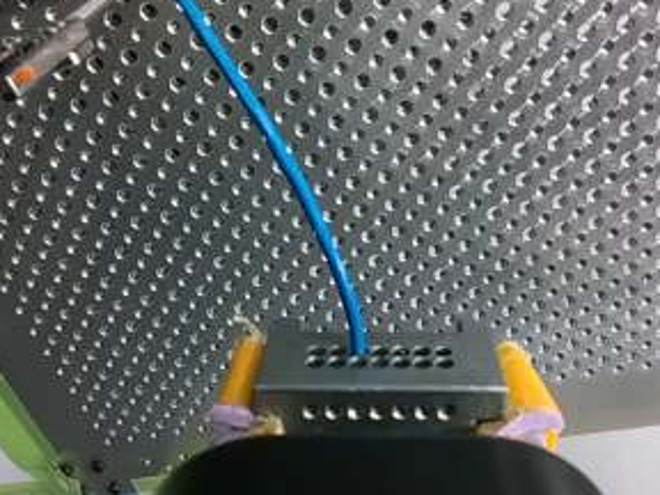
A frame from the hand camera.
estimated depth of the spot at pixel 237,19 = 367 millimeters
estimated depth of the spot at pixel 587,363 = 487 millimeters
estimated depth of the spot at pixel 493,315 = 467 millimeters
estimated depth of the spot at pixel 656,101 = 374 millimeters
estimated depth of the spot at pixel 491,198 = 416 millimeters
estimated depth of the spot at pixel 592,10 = 350 millimeters
